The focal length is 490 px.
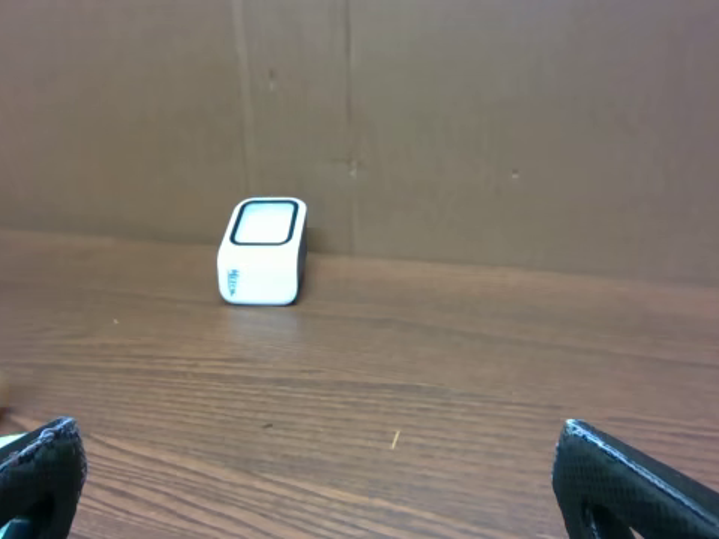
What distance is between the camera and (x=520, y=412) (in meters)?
0.381

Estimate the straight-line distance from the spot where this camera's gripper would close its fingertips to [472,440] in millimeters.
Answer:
286

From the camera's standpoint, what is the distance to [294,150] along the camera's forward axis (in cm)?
63.1

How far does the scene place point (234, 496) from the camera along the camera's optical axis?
0.305m

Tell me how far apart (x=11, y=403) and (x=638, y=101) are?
66.3cm

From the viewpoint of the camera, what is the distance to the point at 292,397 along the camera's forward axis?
1.296 feet

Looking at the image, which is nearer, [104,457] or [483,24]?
[104,457]

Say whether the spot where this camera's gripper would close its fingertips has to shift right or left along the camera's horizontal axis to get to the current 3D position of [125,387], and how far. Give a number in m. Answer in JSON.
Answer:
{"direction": "left", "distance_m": 0.194}

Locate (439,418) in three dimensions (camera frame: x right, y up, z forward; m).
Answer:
(0.059, -0.112, 0.373)

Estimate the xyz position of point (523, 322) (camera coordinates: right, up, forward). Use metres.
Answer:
(0.162, -0.053, 0.502)

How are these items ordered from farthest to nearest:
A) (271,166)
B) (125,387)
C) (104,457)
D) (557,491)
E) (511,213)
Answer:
1. (271,166)
2. (511,213)
3. (125,387)
4. (104,457)
5. (557,491)

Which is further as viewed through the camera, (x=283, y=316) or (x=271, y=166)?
(x=271, y=166)

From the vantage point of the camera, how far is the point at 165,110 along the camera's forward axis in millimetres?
654

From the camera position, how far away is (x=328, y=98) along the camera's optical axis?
23.35 inches

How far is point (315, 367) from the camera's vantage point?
16.99 inches

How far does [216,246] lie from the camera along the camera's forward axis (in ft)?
2.355

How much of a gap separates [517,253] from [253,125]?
37.4 cm

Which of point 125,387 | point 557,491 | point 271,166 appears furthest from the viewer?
point 271,166

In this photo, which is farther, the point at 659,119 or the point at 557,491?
the point at 659,119

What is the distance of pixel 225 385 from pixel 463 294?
0.929 feet

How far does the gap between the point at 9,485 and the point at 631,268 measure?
0.642 m

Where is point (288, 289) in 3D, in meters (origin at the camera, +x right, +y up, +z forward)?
(-0.078, -0.022, 0.525)

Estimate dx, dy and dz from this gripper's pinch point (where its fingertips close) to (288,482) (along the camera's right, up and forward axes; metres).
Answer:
(-0.038, -0.106, 0.221)

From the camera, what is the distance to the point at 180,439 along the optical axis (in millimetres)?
349

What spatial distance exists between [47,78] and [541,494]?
0.818 metres

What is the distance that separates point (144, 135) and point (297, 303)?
365 mm

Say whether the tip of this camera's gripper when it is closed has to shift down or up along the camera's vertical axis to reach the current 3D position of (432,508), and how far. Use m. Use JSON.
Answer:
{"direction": "down", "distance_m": 0.111}
